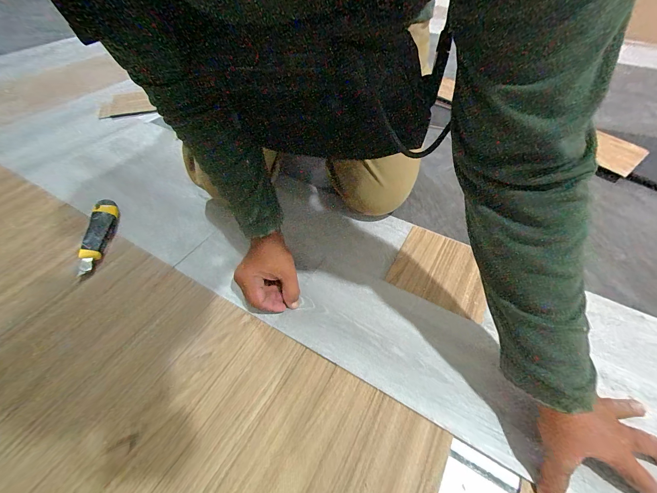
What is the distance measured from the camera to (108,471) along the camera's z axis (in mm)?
300

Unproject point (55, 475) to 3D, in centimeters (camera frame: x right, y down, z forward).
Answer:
(-28.1, 23.5, 29.5)

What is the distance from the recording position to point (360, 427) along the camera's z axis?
1.089 ft

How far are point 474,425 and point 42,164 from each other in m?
1.022

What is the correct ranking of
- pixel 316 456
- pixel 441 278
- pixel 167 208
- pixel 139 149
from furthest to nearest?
pixel 139 149 → pixel 167 208 → pixel 441 278 → pixel 316 456

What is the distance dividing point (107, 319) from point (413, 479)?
44.1cm

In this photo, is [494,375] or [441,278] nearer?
[494,375]

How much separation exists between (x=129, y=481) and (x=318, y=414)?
0.202m

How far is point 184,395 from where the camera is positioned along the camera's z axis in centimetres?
35.1

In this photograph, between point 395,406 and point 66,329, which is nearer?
point 395,406

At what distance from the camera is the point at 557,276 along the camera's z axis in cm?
24.5

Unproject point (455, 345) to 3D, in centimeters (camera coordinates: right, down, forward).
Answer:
(17.4, 13.6, 39.5)

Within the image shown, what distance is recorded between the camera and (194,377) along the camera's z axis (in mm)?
364

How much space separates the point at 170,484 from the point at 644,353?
1.990 feet

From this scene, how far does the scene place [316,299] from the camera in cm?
43.7

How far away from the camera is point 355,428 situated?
13.03 inches

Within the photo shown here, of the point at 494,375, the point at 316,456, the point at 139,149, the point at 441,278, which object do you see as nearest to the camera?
the point at 316,456

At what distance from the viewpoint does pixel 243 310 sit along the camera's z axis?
427 mm

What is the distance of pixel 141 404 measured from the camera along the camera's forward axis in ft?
1.122

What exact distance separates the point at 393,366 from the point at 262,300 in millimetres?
193

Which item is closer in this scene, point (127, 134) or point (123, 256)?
point (123, 256)

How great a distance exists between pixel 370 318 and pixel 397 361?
6.9 cm

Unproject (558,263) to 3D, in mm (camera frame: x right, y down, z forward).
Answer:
(194, 15, 242)
